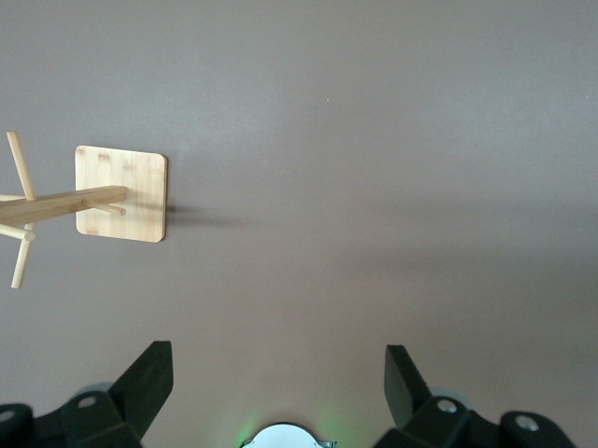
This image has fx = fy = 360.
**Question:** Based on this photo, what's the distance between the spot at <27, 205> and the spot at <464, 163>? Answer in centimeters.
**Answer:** 64.7 centimeters

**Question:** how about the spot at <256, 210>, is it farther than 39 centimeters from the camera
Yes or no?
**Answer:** yes

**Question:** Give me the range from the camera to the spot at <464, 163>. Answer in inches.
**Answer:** 24.7 inches

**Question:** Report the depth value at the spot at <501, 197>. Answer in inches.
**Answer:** 25.1 inches

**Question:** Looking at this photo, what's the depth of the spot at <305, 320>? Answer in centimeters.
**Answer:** 69.3 centimeters

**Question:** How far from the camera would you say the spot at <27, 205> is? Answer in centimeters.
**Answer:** 42.2 centimeters

